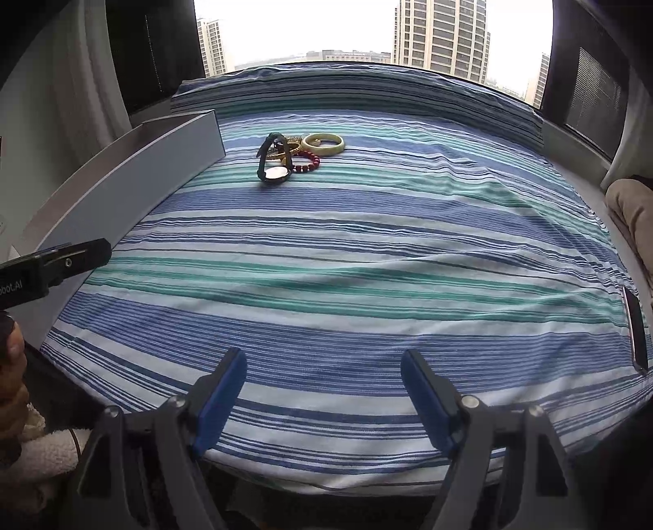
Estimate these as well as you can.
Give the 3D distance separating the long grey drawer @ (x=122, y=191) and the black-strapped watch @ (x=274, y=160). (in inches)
10.0 inches.
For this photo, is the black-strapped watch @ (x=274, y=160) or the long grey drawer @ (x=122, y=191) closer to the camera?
The long grey drawer.
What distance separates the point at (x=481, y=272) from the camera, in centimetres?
22.9 centimetres.
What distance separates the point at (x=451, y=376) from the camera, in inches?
6.7 inches.
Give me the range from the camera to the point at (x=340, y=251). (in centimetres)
25.3 centimetres.
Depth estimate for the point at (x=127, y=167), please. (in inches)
9.8 inches.
